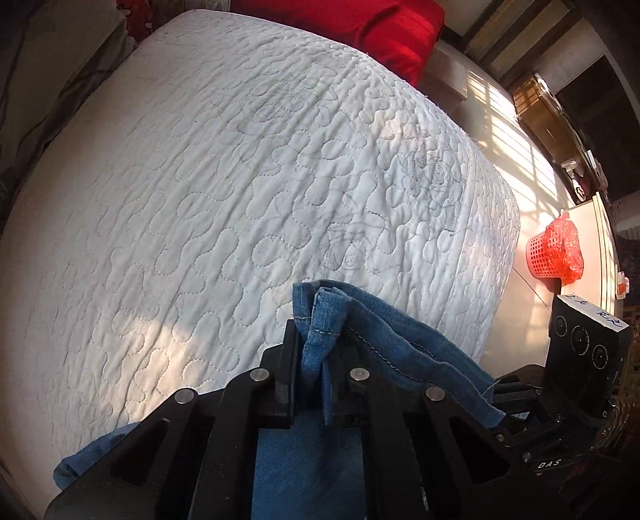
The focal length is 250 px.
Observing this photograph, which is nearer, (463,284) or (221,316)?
(221,316)

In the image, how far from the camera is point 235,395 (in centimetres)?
6.4

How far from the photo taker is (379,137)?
22.3 cm

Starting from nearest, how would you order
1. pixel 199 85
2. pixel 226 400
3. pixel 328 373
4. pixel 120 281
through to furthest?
pixel 226 400 → pixel 328 373 → pixel 120 281 → pixel 199 85

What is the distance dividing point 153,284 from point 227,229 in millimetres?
75

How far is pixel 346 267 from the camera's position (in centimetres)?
19.9

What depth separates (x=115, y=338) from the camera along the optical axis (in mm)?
151

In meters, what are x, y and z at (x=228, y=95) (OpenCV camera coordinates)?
(-0.083, -0.172, 0.200)

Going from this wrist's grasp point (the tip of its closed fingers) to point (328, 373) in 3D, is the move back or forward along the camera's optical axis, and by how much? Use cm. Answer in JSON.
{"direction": "back", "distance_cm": 4.8}

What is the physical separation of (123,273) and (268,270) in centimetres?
12.6

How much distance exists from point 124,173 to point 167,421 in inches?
8.75

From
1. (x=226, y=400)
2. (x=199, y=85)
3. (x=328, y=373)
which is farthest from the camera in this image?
(x=199, y=85)

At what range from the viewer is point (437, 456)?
0.043 m

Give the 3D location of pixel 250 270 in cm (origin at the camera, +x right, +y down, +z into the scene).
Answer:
(-4.5, 0.5, 18.4)

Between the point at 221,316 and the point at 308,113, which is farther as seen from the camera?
the point at 308,113

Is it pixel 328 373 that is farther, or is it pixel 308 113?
pixel 308 113

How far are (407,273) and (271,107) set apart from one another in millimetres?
204

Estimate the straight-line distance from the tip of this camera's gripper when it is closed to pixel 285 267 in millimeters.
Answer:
70

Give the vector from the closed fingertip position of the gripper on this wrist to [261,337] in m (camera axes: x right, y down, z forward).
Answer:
(-0.037, 0.021, 0.047)

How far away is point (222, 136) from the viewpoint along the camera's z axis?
0.634ft

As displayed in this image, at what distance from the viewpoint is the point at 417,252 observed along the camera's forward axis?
0.703ft

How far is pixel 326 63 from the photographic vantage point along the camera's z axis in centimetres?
22.8

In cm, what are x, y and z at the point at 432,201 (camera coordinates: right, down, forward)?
(12.7, -6.4, 22.6)

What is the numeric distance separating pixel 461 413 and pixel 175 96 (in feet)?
1.066

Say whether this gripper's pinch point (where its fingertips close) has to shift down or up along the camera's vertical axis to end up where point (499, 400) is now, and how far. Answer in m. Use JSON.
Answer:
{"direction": "down", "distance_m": 0.095}

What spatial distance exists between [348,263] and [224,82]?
0.761 ft

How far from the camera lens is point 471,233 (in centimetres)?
23.2
